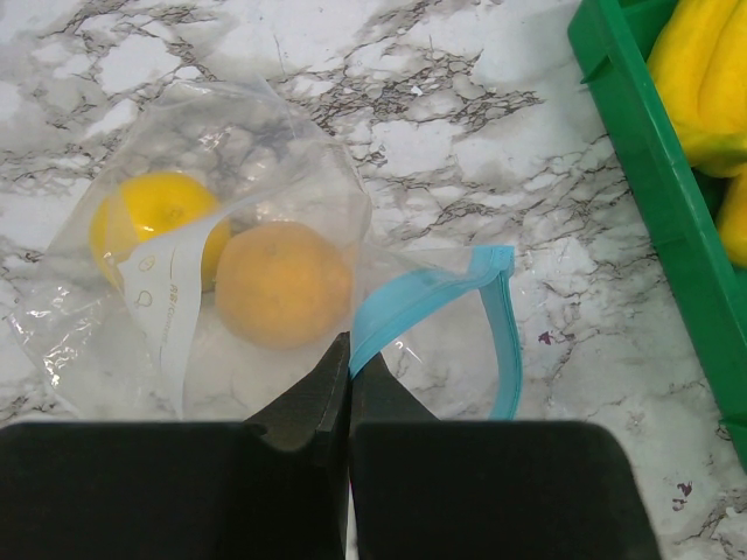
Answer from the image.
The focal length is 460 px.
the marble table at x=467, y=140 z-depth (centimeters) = 32.4
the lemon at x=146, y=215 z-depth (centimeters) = 24.9
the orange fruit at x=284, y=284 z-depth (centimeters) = 23.2
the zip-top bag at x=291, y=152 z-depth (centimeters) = 32.0
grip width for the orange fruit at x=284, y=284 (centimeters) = 7.2
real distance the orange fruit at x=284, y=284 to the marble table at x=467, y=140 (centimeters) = 17.7
